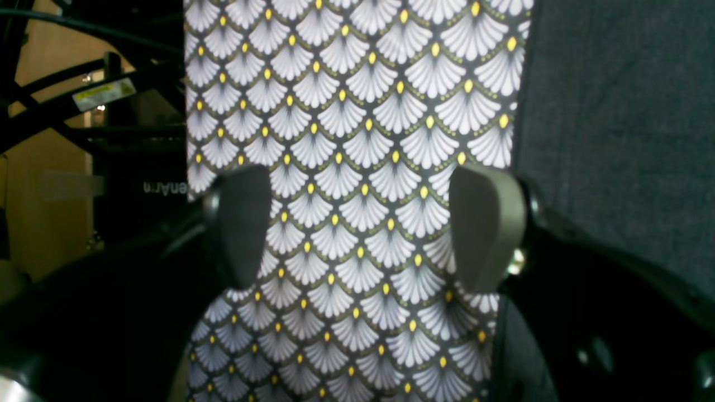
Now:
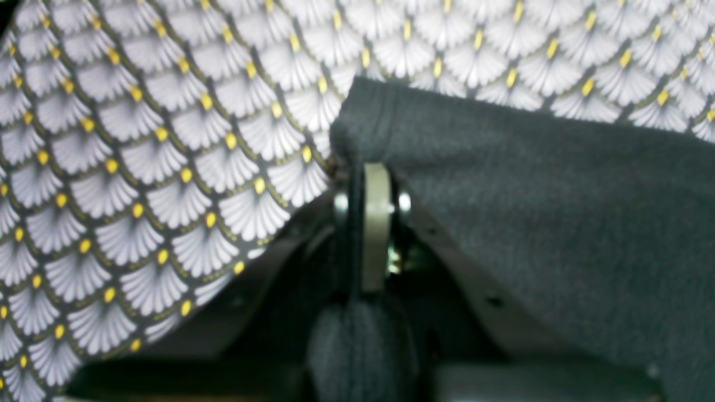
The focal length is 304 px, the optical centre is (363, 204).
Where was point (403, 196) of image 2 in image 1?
moved
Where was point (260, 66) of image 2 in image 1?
out of view
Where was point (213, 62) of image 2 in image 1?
out of view
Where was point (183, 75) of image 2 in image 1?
out of view
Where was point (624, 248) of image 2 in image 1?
out of view
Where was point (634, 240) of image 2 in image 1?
out of view
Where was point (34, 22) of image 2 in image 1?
out of view
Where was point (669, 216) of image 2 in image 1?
out of view
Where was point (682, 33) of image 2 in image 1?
out of view
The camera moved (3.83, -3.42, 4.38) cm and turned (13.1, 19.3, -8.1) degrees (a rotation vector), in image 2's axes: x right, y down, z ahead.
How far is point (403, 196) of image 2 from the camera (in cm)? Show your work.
Same point in image 1: it moved, so can't triangulate
Depth by eye ≈ 9.8 cm
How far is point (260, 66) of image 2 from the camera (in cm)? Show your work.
Same point in image 1: out of view, so can't triangulate
Depth by eye ≈ 16.2 cm
